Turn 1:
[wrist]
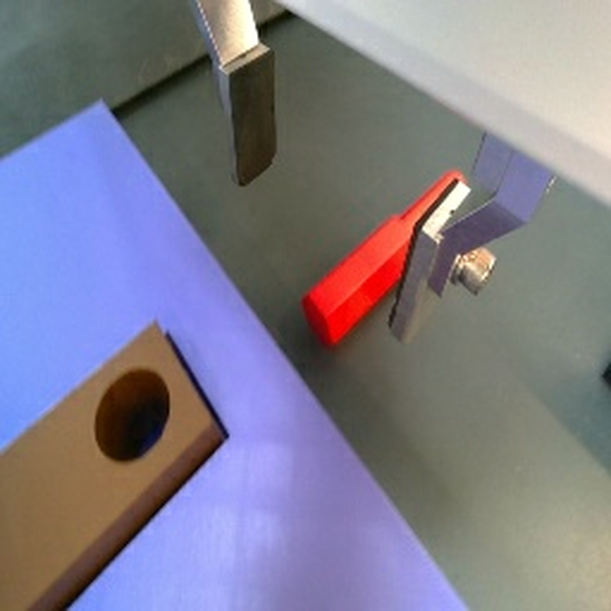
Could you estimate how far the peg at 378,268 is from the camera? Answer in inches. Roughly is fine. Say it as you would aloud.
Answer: seven inches
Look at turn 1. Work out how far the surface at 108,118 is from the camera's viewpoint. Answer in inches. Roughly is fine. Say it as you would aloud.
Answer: six inches
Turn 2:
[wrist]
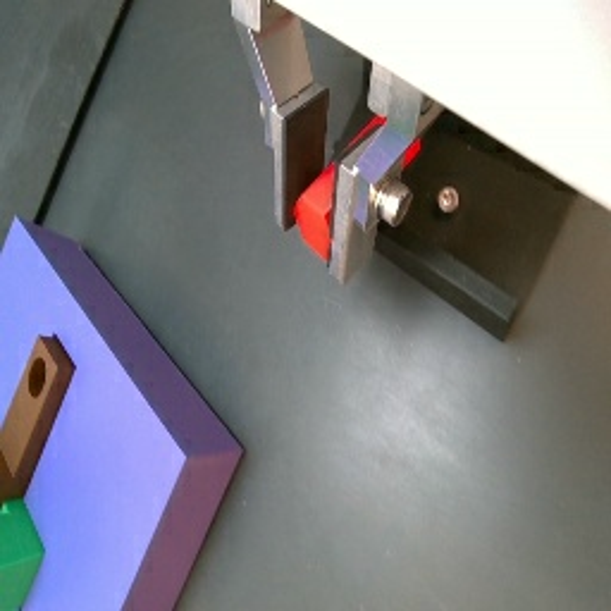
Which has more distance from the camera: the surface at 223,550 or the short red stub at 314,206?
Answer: the surface at 223,550
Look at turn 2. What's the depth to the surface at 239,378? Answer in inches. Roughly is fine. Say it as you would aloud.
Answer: nine inches
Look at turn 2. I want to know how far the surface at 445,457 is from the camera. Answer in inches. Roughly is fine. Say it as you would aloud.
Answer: seven inches
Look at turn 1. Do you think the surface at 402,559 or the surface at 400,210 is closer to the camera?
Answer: the surface at 402,559
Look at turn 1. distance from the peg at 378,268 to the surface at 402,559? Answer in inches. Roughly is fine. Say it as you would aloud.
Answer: four inches
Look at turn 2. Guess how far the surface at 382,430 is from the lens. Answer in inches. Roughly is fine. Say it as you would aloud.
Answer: eight inches
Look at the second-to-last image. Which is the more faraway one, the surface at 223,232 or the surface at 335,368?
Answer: the surface at 223,232
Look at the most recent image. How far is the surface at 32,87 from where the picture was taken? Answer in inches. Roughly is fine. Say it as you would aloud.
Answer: fourteen inches
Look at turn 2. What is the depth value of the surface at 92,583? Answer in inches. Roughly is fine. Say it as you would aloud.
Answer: eight inches
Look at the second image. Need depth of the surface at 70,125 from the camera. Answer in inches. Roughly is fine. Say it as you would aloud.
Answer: fourteen inches
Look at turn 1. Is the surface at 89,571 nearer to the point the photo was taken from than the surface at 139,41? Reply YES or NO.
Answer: YES
